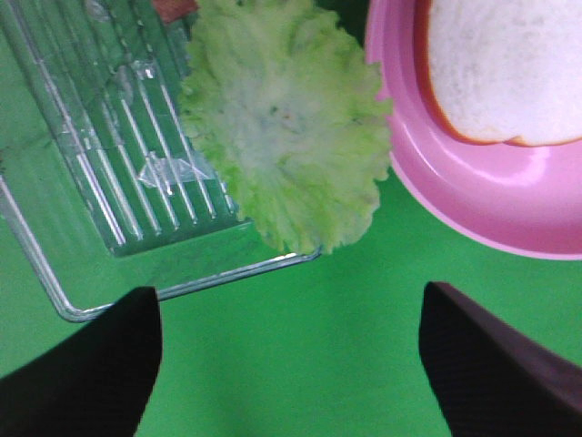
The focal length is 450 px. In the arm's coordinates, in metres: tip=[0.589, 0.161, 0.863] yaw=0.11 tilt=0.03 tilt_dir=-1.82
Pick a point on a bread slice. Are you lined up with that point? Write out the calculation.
Bread slice: pixel (497, 61)
Spot straight below the gripper: (288, 202)
Offset right in the picture ≈ 0.090 m
Offset up in the picture ≈ 0.057 m
Picture right, in the arm's axes = (cos(yaw), sin(yaw)) = (cos(0.11), sin(0.11)) = (0.994, 0.110)
Picture up, in the arm's axes = (-sin(yaw), cos(yaw)) = (-0.110, 0.994)
Move = offset right × picture right + offset up × picture up = 0.090 × (0.994, 0.110) + 0.057 × (-0.110, 0.994) = (0.083, 0.067) m
Target = tip + move = (0.589, 0.161) + (0.083, 0.067) = (0.672, 0.228) m
Length of the move = √(0.083² + 0.067²) = 0.107 m
Lined up (within 0.02 m)? 0.107 ≥ 0.02, so no
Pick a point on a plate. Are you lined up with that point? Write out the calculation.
Plate: pixel (507, 196)
Spot straight below the gripper: (288, 202)
Offset right in the picture ≈ 0.113 m
Offset up in the picture ≈ -0.009 m
Picture right, in the arm's axes = (cos(yaw), sin(yaw)) = (cos(0.11), sin(0.11)) = (0.994, 0.110)
Picture up, in the arm's axes = (-sin(yaw), cos(yaw)) = (-0.110, 0.994)
Move = offset right × picture right + offset up × picture up = 0.113 × (0.994, 0.110) + (-0.009) × (-0.110, 0.994) = (0.113, 0.003) m
Target = tip + move = (0.589, 0.161) + (0.113, 0.003) = (0.702, 0.164) m
Length of the move = √(0.113² + 0.003²) = 0.113 m
Lined up (within 0.02 m)? 0.113 ≥ 0.02, so no
